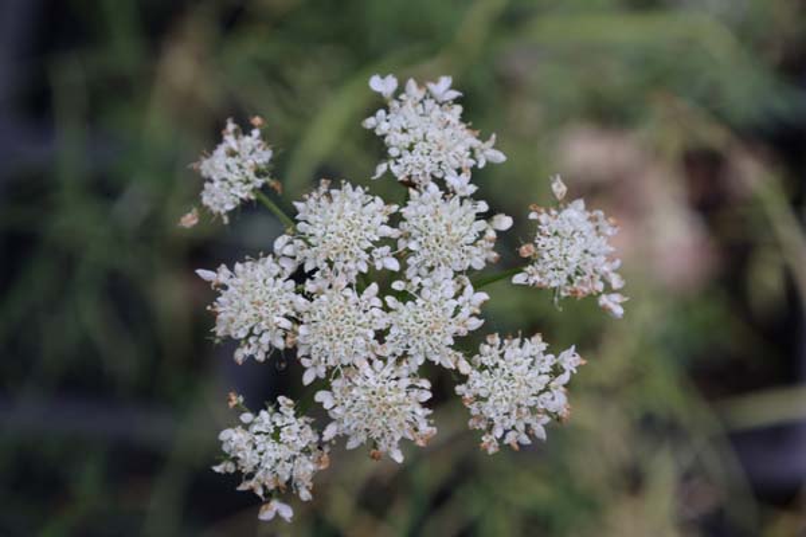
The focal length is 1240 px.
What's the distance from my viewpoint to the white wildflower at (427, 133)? It's about 16.0 cm away.
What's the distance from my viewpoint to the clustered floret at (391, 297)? It's about 15.8 cm away.
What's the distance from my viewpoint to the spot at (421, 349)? It's about 15.5 cm away.
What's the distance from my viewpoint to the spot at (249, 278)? It's about 15.8 cm away.
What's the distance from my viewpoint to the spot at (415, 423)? It's about 15.9 cm away.
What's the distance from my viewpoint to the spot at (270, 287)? It's about 15.6 cm away.
